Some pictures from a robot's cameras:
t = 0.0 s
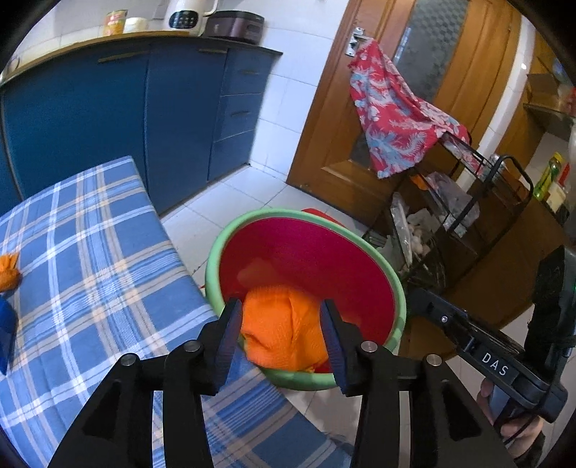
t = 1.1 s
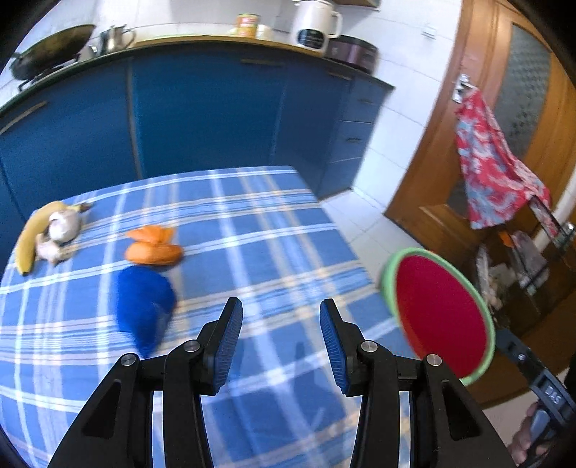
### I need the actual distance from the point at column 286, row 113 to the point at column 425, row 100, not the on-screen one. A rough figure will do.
approximately 82 cm

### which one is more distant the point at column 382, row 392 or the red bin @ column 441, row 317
the red bin @ column 441, row 317

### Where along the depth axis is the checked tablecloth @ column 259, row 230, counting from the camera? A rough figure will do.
approximately 27 cm

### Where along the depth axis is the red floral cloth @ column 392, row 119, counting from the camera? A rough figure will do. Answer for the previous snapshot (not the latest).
approximately 68 cm

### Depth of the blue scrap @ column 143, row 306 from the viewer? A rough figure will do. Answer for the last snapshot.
approximately 15 cm

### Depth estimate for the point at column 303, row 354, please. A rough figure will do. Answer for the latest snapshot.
approximately 18 cm

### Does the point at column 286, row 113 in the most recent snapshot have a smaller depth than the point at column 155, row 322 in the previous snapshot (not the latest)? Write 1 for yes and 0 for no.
0

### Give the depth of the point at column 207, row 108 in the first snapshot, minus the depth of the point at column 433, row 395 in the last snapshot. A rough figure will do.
73 cm

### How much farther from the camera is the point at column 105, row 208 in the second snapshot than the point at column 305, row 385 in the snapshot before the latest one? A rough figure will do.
8 cm

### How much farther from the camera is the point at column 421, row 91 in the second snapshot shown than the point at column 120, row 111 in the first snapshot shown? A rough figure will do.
37 cm

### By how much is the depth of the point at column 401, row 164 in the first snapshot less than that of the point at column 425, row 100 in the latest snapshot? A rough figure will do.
11 cm

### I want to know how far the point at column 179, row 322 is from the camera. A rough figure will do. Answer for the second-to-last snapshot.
approximately 16 cm

